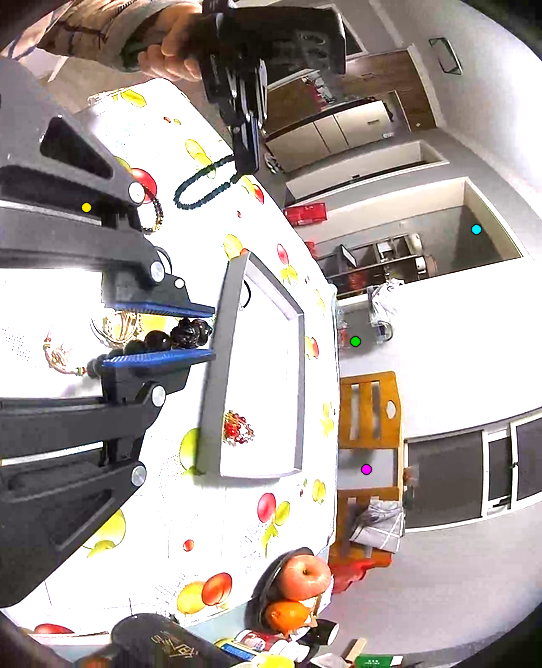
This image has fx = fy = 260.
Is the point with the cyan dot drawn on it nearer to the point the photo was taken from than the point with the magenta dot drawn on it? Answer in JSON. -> {"answer": false}
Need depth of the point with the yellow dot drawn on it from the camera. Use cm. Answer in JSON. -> {"answer_cm": 5.5}
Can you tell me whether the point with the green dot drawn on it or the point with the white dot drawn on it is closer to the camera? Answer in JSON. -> {"answer": "point with the white dot drawn on it"}
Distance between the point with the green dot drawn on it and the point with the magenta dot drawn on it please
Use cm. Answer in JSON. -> {"answer_cm": 78.4}
